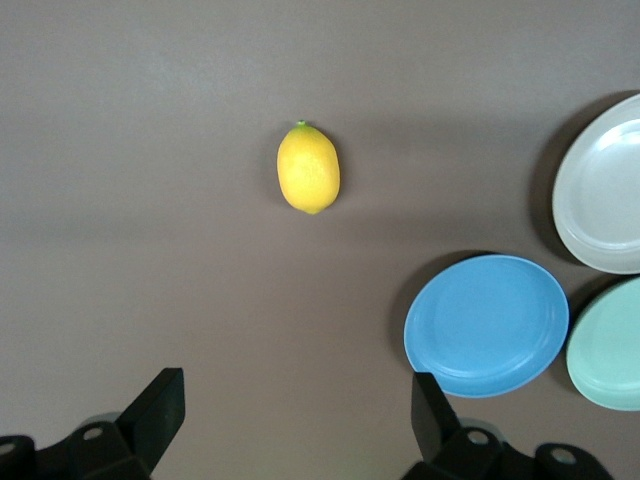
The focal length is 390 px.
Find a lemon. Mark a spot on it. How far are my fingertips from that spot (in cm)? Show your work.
Where the fingertips would meet: at (298, 390), depth: about 16.4 cm
Lemon: at (307, 157), depth: about 36.8 cm
Ahead = object depth - fingertip depth = 36.8 - 16.4 = 20.4 cm
Right of the fingertips: about -0.5 cm
Down from the fingertips: about -14.5 cm
Total distance = sqrt(ahead^2 + right^2 + down^2) = sqrt(20.4^2 + (-0.5)^2 + (-14.5)^2) = 25.0 cm
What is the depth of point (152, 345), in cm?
50.8
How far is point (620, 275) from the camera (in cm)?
46.7
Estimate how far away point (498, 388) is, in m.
0.50
